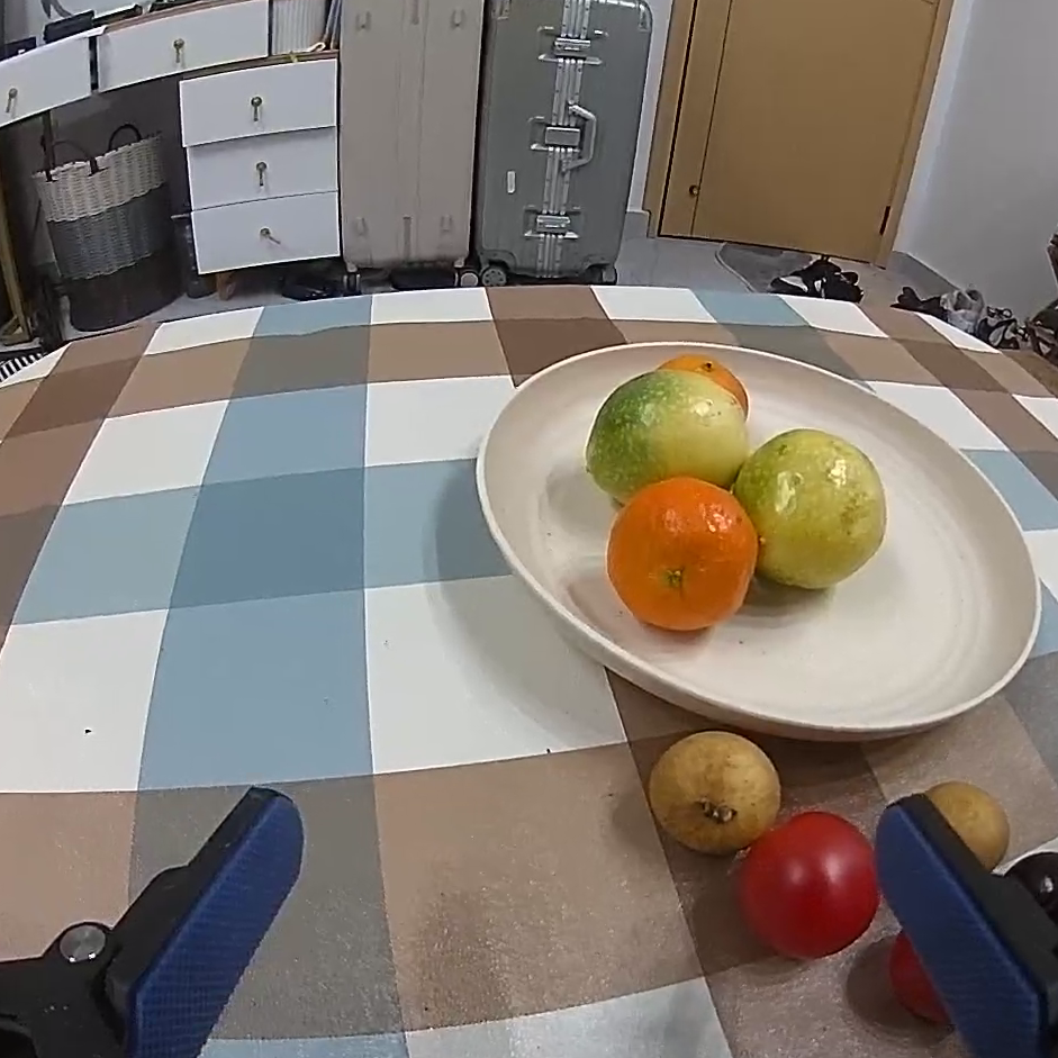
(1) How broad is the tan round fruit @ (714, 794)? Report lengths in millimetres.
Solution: 33 mm
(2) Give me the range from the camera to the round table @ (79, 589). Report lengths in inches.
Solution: 8.5 in
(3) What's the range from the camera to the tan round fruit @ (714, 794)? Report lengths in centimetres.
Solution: 16.4 cm
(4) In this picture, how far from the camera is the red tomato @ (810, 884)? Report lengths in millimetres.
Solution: 147 mm
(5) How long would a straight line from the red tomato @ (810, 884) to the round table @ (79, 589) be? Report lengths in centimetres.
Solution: 26.7 cm
